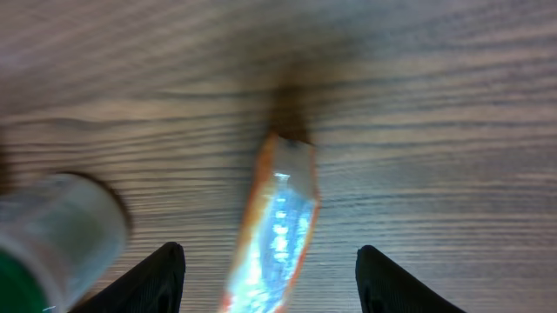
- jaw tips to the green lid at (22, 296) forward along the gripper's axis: 7mm
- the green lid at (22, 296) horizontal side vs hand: left
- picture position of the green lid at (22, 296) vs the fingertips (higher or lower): lower
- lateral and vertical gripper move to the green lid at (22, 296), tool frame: left by 102mm; down by 28mm
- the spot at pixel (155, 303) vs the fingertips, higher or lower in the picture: lower
